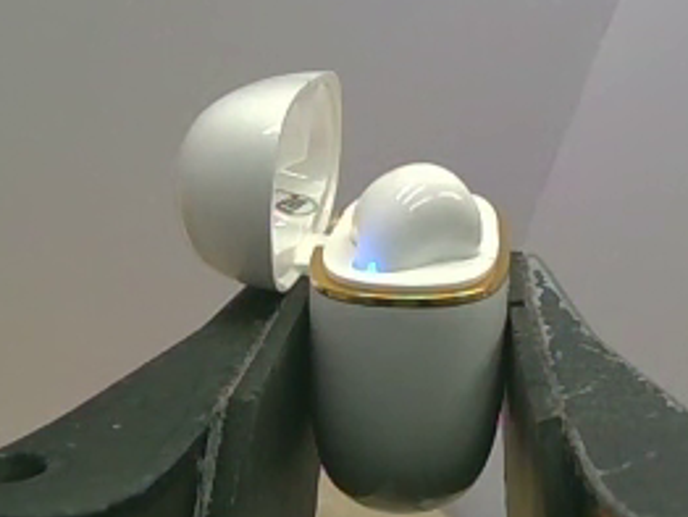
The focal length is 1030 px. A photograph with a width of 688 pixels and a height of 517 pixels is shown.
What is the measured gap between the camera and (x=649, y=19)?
100.7cm

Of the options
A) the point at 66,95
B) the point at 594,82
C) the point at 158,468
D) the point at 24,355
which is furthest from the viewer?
the point at 594,82

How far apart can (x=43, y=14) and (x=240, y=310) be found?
65.1cm

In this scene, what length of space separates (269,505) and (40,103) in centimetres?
68.7

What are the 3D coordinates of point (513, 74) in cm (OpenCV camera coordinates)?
(16.8, -18.1, 99.2)

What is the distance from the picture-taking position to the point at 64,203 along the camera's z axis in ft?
2.56

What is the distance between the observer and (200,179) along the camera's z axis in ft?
0.37

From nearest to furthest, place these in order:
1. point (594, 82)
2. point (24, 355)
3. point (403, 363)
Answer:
1. point (403, 363)
2. point (24, 355)
3. point (594, 82)

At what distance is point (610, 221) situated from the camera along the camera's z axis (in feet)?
3.32

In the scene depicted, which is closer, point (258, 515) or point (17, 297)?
point (258, 515)

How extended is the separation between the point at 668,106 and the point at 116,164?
0.53 metres

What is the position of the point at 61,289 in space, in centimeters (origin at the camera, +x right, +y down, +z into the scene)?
(-20.9, 2.1, 80.8)

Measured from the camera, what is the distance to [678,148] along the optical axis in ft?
3.16

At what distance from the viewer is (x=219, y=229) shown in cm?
11.5

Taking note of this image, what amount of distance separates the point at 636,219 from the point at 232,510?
0.95m

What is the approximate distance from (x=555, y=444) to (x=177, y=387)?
0.04m

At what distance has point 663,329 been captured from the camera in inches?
37.43

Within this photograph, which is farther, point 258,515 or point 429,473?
point 429,473

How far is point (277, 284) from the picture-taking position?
0.12m

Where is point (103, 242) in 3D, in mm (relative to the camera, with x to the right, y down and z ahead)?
(-180, -14, 812)

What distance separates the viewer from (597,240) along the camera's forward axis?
1.02 meters
